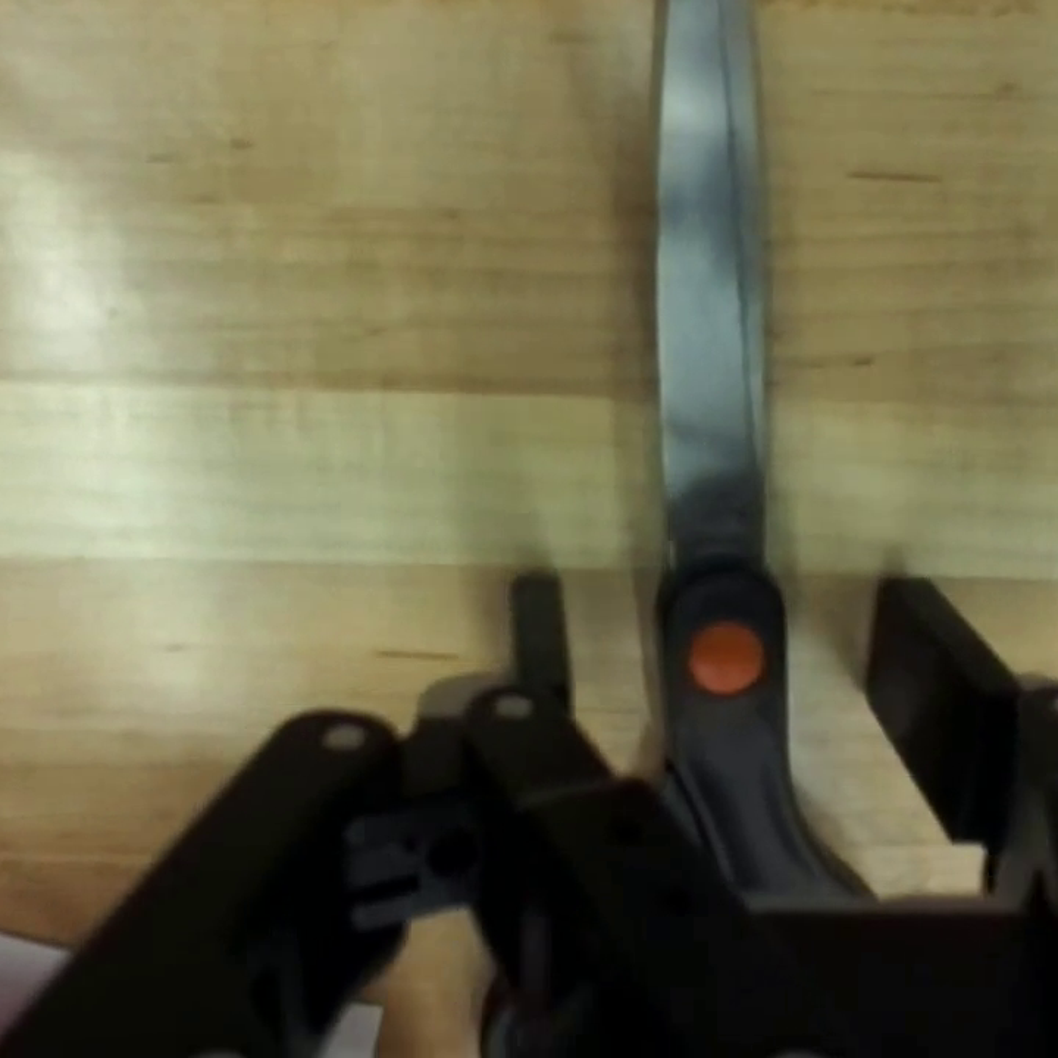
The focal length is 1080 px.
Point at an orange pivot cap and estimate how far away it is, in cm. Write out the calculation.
Location: (726, 657)
Endpoints: (688, 670), (763, 645)
Size in pixels = sqrt((763 - 688)^2 + (670 - 645)^2) = 79 px
Real size: about 1.1 cm
Depth = focal length * real size / size in pixels = 1080 * 1.1 / 79 = 15.0 cm
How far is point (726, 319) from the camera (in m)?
0.148
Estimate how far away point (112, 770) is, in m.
0.177
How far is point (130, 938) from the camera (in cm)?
8.7
